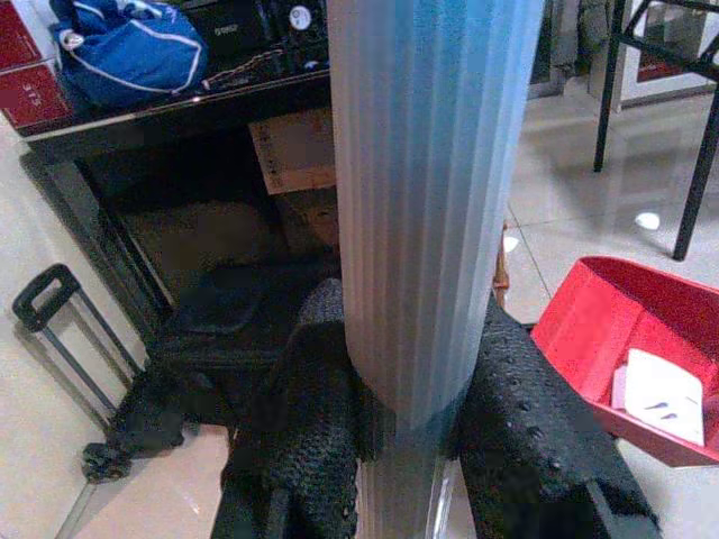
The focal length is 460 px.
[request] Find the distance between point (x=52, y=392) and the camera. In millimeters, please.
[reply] 927 millimeters.
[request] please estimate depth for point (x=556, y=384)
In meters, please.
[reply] 0.067 meters.
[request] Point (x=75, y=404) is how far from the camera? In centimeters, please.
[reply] 97.4 centimeters.
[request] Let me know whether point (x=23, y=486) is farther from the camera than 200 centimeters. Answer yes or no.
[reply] No.
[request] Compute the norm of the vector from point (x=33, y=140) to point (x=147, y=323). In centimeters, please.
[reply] 50.2 centimeters.
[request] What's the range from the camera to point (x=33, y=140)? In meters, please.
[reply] 0.923 meters.
